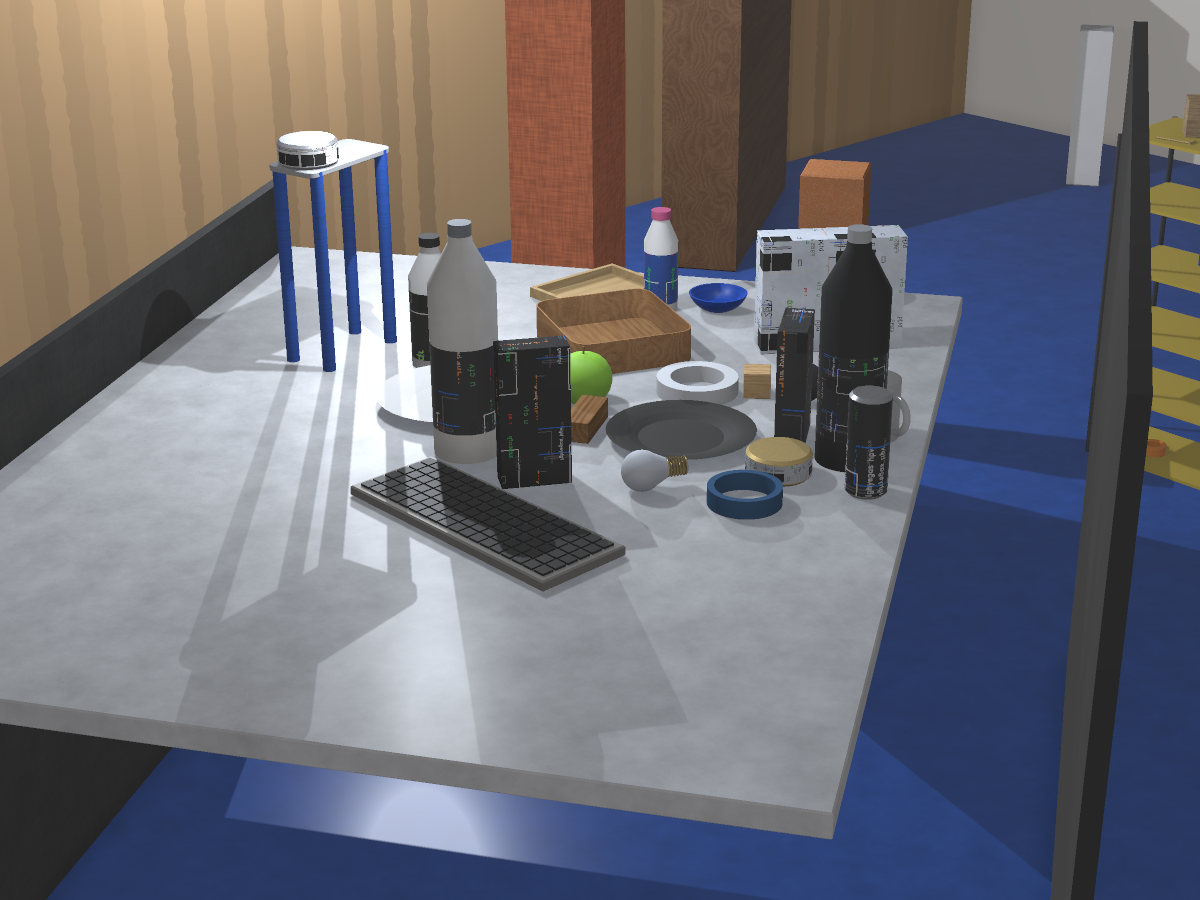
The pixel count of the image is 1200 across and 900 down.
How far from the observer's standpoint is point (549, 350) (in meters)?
2.378

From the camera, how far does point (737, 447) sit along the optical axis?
251.9 cm

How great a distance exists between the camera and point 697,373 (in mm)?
2760

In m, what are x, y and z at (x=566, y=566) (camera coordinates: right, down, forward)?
(-0.038, 0.133, 2.218)

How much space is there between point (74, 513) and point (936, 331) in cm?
130.7

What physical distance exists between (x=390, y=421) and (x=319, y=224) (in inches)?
12.07

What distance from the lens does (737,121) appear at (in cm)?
502.7

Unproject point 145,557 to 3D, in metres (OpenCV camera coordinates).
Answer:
(-0.532, 0.126, 2.276)

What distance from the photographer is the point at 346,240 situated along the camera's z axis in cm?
288.9

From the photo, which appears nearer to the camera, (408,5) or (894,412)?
(894,412)

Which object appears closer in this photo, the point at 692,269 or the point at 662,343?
the point at 662,343

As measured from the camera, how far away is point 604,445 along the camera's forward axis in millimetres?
2563

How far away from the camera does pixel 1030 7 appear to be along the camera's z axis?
641.3 centimetres

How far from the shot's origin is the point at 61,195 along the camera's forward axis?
14.694ft

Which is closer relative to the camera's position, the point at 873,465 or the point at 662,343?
the point at 873,465

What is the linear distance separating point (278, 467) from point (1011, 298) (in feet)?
9.564

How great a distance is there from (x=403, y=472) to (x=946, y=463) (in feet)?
6.171
